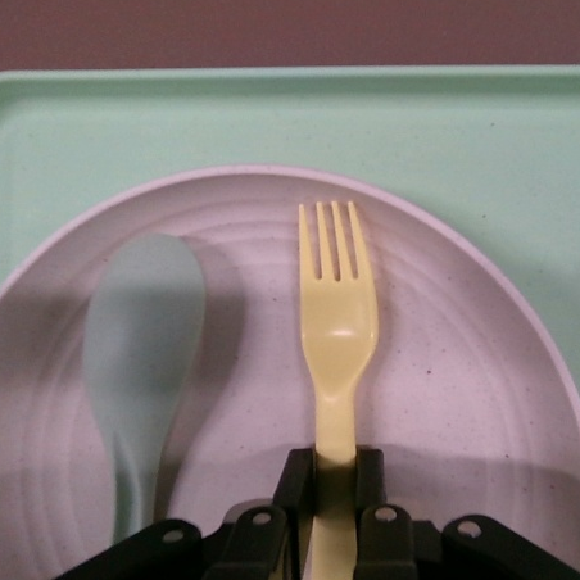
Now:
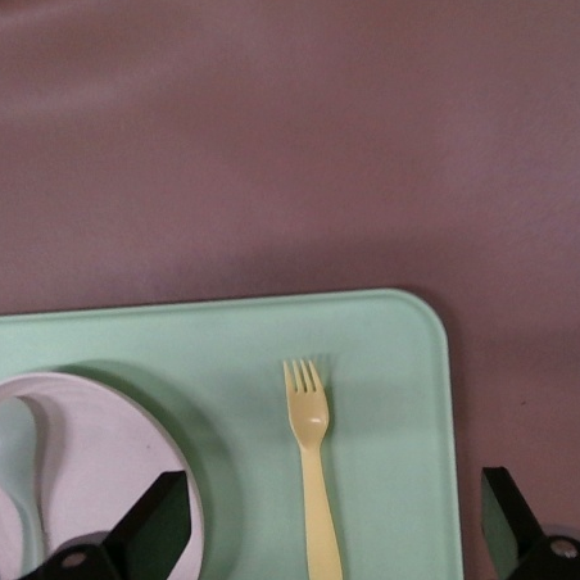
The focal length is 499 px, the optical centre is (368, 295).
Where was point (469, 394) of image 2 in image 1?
out of view
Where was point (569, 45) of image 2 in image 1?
out of view
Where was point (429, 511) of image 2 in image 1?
out of view
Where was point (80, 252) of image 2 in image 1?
out of view
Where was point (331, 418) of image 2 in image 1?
out of view
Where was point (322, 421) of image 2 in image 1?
out of view
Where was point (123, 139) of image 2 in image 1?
out of view
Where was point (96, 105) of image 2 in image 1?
out of view
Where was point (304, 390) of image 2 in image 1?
out of view
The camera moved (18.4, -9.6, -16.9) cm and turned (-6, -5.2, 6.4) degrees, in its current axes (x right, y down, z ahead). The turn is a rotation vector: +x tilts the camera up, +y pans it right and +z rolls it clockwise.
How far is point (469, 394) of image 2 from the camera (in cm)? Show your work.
In image 1: out of view, so can't triangulate
Depth by eye ≈ 29.5 cm
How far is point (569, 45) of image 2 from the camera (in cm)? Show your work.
In image 1: out of view, so can't triangulate
Depth by eye ≈ 26.1 cm
